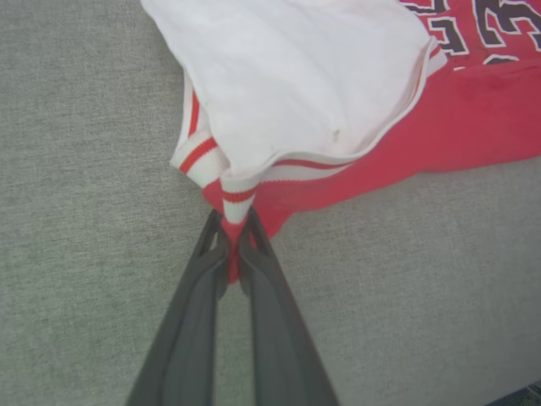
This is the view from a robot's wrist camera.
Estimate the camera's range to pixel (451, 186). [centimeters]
Roughly 17.2 centimeters.
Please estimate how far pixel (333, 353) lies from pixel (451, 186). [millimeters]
That's roughly 118 millimeters.
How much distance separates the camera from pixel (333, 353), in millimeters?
About 149 millimeters from the camera.
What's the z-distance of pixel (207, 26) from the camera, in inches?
I'd say 4.9 inches.
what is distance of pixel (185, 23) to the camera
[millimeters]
Around 124 millimeters.
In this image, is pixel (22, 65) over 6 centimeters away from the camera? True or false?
true
